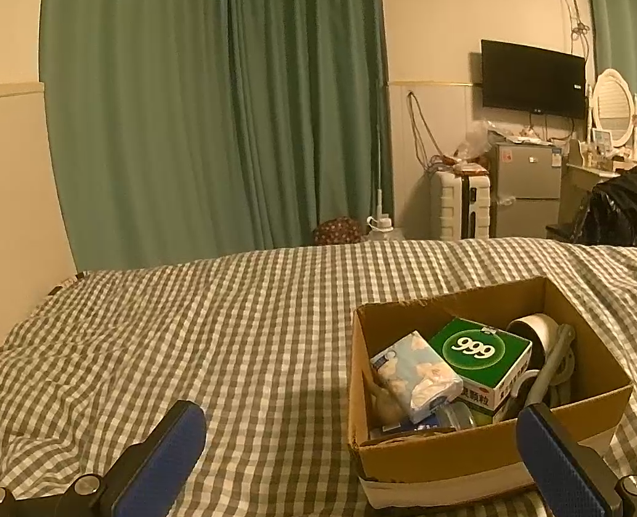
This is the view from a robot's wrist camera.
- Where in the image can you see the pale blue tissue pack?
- 415,378
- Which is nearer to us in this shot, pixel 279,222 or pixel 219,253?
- pixel 219,253
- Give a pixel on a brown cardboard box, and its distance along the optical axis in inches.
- 455,458, 9 inches
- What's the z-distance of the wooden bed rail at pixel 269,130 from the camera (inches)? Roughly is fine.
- no wooden bed rail visible
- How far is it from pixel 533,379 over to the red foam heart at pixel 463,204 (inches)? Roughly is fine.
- red foam heart not visible
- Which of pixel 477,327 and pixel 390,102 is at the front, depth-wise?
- pixel 477,327
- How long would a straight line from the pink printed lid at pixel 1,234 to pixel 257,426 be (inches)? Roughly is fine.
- no pink printed lid visible
